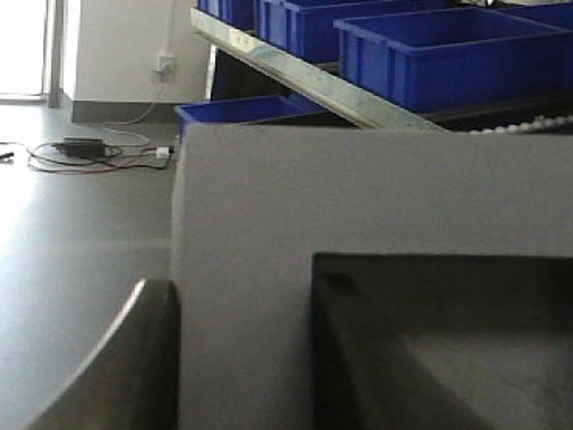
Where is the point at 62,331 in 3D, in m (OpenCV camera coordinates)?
(-0.593, 0.309, 2.049)

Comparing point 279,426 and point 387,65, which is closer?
point 279,426

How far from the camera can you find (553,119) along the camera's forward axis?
68.62 inches

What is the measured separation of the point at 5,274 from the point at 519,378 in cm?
231.4

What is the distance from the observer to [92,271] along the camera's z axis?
7.752 feet

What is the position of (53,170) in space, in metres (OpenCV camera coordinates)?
(-0.937, -0.176, 3.042)

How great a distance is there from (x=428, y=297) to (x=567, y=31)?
6.204 ft

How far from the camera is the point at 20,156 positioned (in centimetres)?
313.0

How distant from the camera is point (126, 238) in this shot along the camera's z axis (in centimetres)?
258.8

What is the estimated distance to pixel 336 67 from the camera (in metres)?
2.072

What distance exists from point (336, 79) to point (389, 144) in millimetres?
1890

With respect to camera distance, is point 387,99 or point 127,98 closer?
point 387,99

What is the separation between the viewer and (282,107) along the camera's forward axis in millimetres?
2814

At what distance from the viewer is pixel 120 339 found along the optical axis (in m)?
0.096

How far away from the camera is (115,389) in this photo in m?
0.085

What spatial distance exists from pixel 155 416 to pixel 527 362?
0.062 meters

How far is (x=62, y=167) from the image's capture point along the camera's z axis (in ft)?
10.143

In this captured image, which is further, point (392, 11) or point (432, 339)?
point (392, 11)

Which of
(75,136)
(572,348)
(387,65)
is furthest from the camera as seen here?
(75,136)

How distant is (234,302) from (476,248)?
0.037m

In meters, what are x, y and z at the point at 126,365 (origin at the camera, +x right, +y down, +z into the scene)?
(-0.018, 0.017, 0.090)

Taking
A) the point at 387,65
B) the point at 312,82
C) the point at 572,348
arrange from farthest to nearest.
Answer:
the point at 312,82 → the point at 387,65 → the point at 572,348

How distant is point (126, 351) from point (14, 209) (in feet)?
9.015
